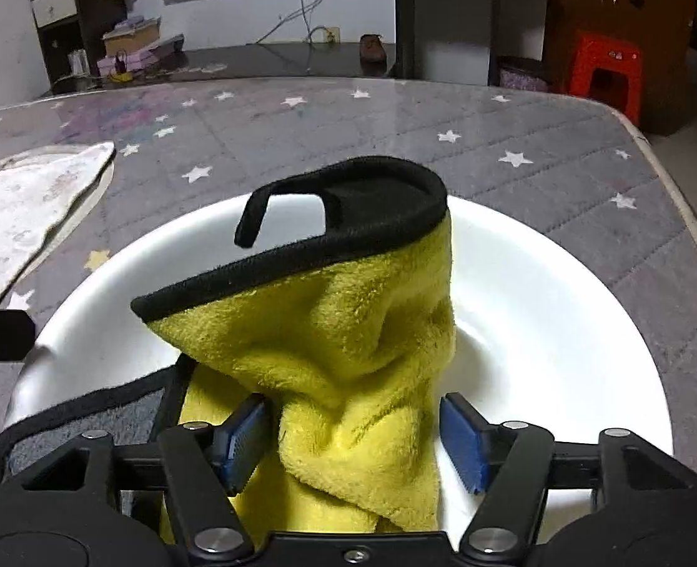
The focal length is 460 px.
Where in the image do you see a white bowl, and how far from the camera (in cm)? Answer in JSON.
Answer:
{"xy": [544, 325], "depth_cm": 17.4}

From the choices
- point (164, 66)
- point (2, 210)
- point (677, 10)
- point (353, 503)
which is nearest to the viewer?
point (353, 503)

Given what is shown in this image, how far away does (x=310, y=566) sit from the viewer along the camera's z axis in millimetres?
52

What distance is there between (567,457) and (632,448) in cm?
1.4

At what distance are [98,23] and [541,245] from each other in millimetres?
2719

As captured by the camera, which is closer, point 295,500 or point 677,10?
point 295,500

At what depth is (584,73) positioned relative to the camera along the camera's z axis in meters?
1.603

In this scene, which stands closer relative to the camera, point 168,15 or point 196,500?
point 196,500

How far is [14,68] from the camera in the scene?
1.870 m

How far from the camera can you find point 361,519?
0.360 feet

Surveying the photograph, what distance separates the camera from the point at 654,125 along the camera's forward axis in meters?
1.882

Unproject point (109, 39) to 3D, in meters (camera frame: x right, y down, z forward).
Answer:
(-1.267, -1.290, 1.991)

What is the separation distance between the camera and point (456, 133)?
14.41 inches

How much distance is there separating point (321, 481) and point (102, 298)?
0.125 meters

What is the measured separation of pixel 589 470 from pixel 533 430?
0.016 metres

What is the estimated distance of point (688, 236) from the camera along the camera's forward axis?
0.254 m

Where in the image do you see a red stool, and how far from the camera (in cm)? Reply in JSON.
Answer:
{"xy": [604, 62], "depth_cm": 153.4}

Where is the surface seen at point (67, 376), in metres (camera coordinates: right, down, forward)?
(-0.109, 0.036, 0.155)

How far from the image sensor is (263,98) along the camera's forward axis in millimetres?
456
